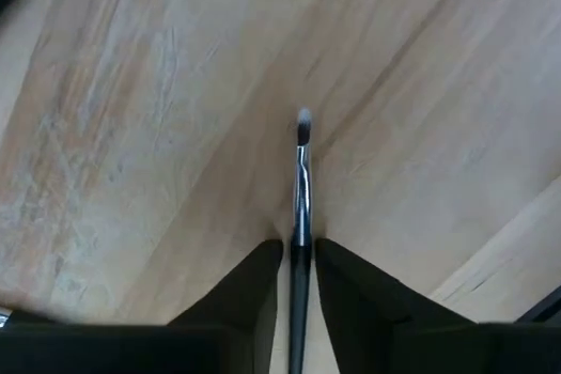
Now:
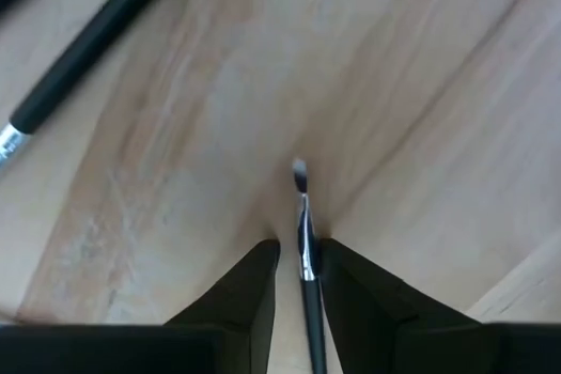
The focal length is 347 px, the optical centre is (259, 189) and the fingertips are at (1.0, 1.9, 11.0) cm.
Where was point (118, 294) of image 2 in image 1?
[64, 262]
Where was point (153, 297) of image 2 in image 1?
[104, 266]
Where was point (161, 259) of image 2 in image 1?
[111, 219]
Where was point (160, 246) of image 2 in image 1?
[109, 207]
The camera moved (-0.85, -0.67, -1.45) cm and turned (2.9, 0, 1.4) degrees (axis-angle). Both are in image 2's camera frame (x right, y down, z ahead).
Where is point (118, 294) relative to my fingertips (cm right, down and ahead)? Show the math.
Match in image 1: (64, 262)
Lens distortion: small
Without the rotation = (64, 262) rotated by (-2.9, 0, -1.4) degrees = (64, 285)
Shift in x = 64 - 118 = -54 px
Pixels from centre = 64 - 259 = -195 px
Depth = (focal length * move right - pixels from centre * move ahead) / shift = (347 * (-0.85) - (-195) * (-1.45)) / (-54) = (-294.95 - 282.75) / (-54) = -577.7 / (-54) = 10.7 cm
Right of the camera = (x - centre x) * depth / focal length = (118 - 259) * 10.7 / 347 = -4.3 cm
Down from the camera = (y - centre y) * depth / focal length = (294 - 189) * 10.7 / 347 = 3.2 cm
From the fingertips = (right, down, depth) - fingertips = (-4.3, 3.2, 10.7) - (1.0, 1.9, 11.0) = (-5.3, 1.3, -0.3) cm
Would closing now pinch that exact spot? no
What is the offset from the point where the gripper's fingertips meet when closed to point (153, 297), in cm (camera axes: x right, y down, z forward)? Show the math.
Match in image 1: (104, 266)
Lens distortion: small
Without the rotation = (104, 266) rotated by (-2.9, 0, -1.4) degrees = (104, 288)
Shift in x = 104 - 153 = -49 px
Pixels from centre = 104 - 259 = -155 px
Depth = (focal length * move right - pixels from centre * move ahead) / shift = (347 * (-0.85) - (-155) * (-1.45)) / (-49) = (-294.95 - 224.75) / (-49) = -519.7 / (-49) = 10.6 cm
Right of the camera = (x - centre x) * depth / focal length = (153 - 259) * 10.6 / 347 = -3.2 cm
Down from the camera = (y - centre y) * depth / focal length = (297 - 189) * 10.6 / 347 = 3.3 cm
From the fingertips = (right, down, depth) - fingertips = (-3.2, 3.3, 10.6) - (1.0, 1.9, 11.0) = (-4.2, 1.4, -0.4) cm
Would closing now pinch that exact spot? maybe
